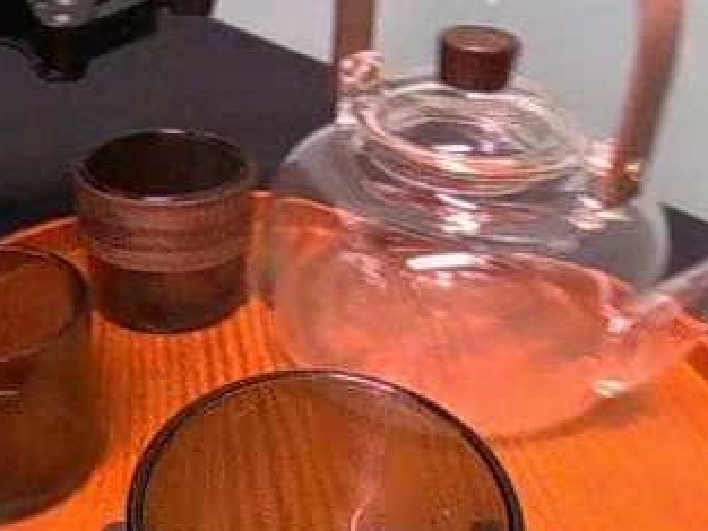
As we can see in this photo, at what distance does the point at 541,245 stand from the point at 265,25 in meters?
0.512

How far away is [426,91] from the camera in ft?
1.010

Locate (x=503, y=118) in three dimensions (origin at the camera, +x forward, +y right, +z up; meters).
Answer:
(0.297, 0.048, 0.048)

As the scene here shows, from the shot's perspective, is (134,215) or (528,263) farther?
(134,215)

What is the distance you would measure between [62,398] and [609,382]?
0.170 metres

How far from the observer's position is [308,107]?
591 mm

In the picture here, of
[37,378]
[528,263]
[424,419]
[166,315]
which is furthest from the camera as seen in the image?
[166,315]

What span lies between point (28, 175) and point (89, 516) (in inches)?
10.48

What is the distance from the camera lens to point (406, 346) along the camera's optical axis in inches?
11.37

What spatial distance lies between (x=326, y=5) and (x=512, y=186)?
42.5 centimetres

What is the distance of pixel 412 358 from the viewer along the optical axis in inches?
11.38

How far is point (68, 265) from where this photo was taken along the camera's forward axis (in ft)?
0.896

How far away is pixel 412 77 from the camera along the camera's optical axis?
315 mm

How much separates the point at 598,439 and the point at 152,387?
15.8 centimetres

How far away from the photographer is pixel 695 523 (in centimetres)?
27.9

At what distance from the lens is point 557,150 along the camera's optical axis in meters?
0.289

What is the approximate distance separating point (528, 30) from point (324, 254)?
11.86 inches

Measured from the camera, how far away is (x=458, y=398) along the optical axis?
29.0cm

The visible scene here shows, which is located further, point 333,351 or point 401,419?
point 333,351

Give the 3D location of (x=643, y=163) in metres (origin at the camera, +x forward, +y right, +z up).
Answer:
(0.271, 0.085, 0.030)

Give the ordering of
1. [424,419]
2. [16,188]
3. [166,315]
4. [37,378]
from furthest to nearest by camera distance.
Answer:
[16,188] → [166,315] → [37,378] → [424,419]

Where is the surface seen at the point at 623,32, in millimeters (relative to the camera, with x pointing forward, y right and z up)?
(497, 145, 126)

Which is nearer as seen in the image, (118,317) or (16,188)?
(118,317)
